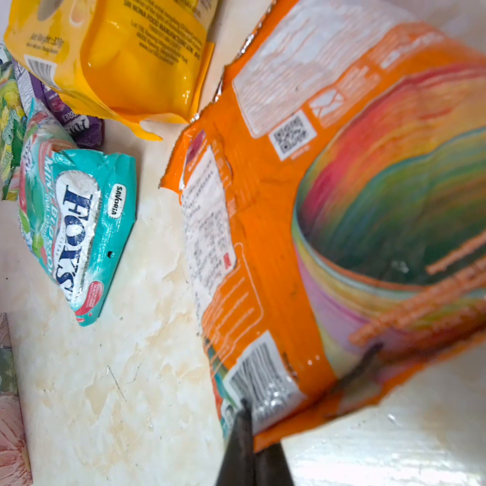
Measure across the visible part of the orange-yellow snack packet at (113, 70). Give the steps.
True span ≈ 10.7 cm
Endpoints: (30, 70), (207, 70)
Span in pixels = 207 - 30 = 177 px
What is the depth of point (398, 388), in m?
0.12
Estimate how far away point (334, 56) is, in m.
0.10
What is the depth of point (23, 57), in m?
0.19
